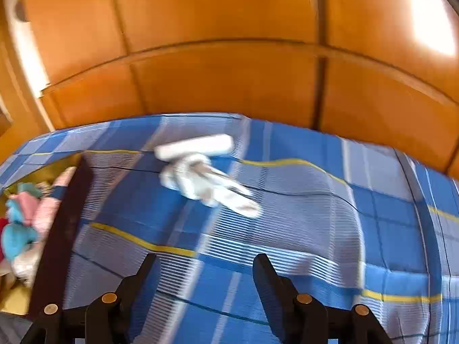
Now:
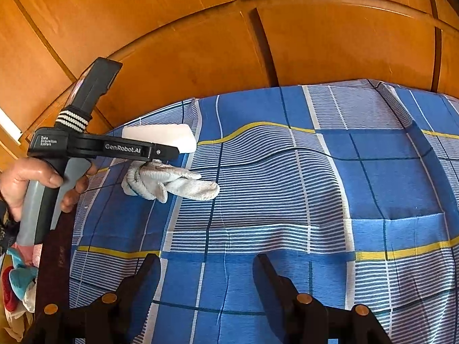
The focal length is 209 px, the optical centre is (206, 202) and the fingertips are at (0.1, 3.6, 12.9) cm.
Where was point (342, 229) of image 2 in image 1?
[356, 269]
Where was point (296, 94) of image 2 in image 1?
[336, 145]
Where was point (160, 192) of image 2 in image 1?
[208, 195]
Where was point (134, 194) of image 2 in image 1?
[171, 188]
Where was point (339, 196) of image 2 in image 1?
[357, 242]
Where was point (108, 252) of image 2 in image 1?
[131, 238]
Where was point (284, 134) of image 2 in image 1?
[322, 178]
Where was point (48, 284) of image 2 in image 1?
[52, 254]
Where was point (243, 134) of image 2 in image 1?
[286, 166]
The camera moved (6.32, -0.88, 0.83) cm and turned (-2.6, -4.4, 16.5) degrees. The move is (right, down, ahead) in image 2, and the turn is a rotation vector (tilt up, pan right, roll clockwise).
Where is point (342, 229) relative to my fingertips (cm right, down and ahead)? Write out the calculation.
In image 1: (356, 269)
Lens distortion: too large to triangulate
Depth by eye ≈ 13.9 cm
Right of the camera ≈ 10.8 cm
Down from the camera ≈ 2.2 cm
From the fingertips = (right, down, depth) − fingertips = (10.8, 2.2, 13.9) − (0.1, 3.6, 12.9) = (10.7, -1.4, 1.0) cm
Would the fingertips close on that exact spot? no
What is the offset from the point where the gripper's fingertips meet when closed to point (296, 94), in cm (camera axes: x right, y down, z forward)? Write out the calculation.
In image 1: (336, 145)
Lens distortion: too large to triangulate
Depth by eye ≈ 24.4 cm
Right of the camera ≈ 12.7 cm
Down from the camera ≈ -15.1 cm
From the fingertips = (right, down, depth) − fingertips = (12.7, -15.1, 24.4) − (0.1, 3.6, 12.9) = (12.6, -18.7, 11.5) cm
Would the fingertips close on that exact spot? no
